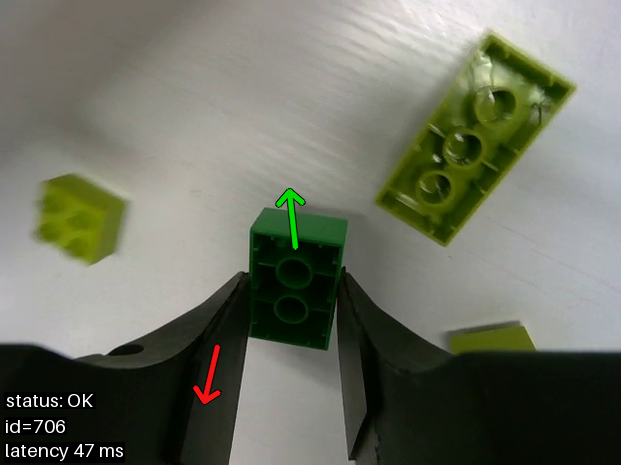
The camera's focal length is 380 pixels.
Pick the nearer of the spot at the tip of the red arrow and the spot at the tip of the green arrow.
The spot at the tip of the red arrow.
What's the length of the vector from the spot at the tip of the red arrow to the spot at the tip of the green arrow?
105 mm.
